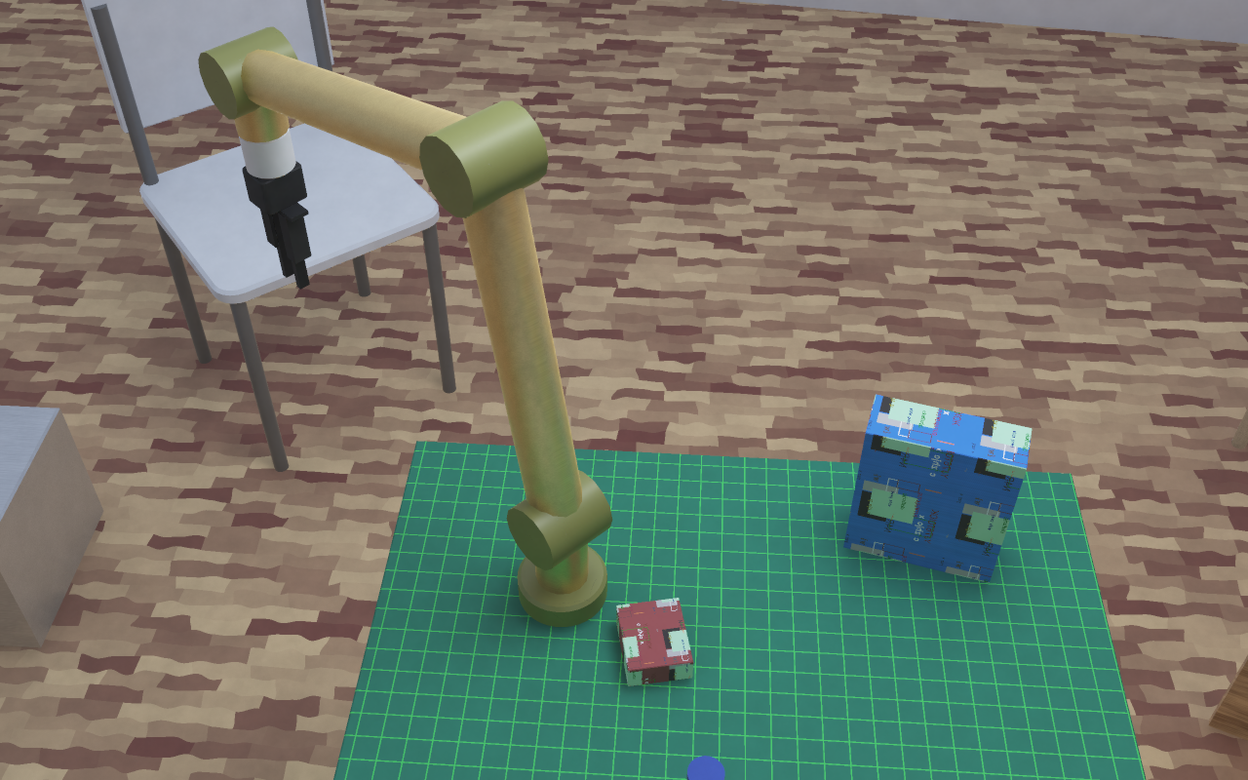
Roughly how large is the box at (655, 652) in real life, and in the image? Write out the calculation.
Real span ≈ 8.8 cm
Edge pixels: (649, 602), (660, 682)
Span in the image = sqrt((660 - 649)^2 + (682 - 602)^2) = 81 px
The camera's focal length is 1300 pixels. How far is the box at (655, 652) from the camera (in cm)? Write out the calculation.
Depth = focal length * real span / span in the image = 1300 * 8.8 / 81 = 141.2 cm
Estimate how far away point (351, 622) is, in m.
2.291
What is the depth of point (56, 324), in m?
2.854
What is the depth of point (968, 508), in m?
1.385
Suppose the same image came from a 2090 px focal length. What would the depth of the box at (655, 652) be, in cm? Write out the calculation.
Depth = focal length * real span / span in the image = 2090 * 8.8 / 81 = 227.1 cm
